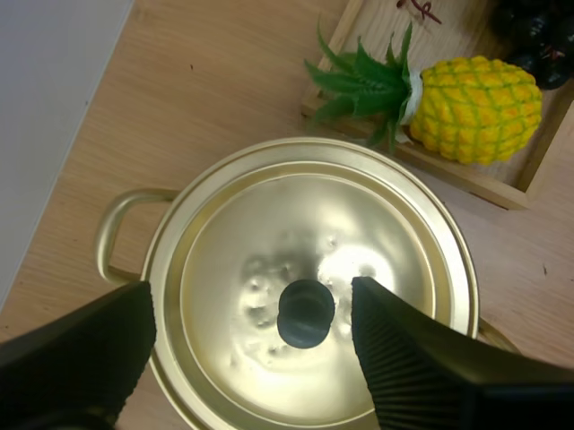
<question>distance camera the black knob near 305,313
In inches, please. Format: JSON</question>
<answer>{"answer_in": 6}</answer>
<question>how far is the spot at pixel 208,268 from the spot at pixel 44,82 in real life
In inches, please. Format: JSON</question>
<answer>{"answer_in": 6}</answer>
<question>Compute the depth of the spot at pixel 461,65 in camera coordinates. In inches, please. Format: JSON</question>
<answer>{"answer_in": 7}</answer>
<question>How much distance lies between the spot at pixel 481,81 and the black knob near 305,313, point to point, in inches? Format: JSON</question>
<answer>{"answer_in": 6}</answer>
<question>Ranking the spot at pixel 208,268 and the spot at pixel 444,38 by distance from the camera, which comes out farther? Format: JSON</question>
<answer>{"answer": "spot at pixel 444,38"}</answer>
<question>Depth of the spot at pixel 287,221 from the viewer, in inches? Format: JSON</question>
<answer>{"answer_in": 7}</answer>
